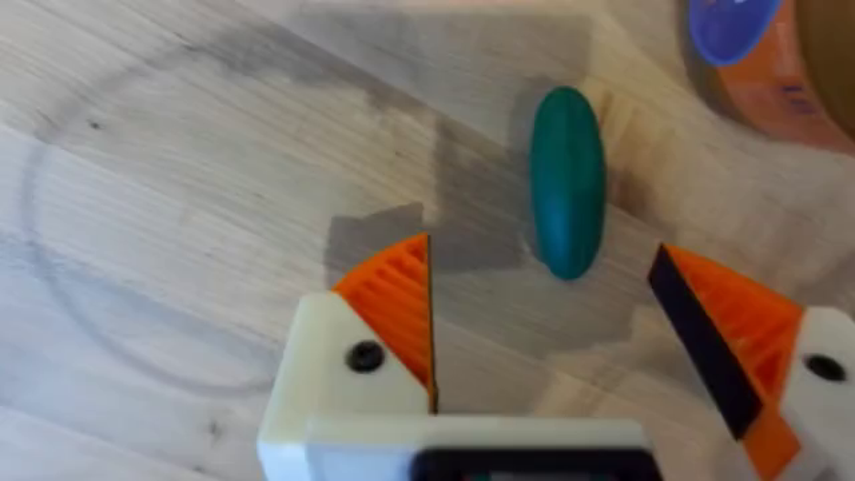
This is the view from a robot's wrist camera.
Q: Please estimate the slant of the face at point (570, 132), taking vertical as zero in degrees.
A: 71
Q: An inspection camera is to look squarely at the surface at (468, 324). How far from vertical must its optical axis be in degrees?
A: 0
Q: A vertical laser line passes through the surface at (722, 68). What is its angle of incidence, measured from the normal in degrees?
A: 80
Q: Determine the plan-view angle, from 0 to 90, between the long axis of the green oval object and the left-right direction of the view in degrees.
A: 84
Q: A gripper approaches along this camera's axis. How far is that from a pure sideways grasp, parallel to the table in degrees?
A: 74
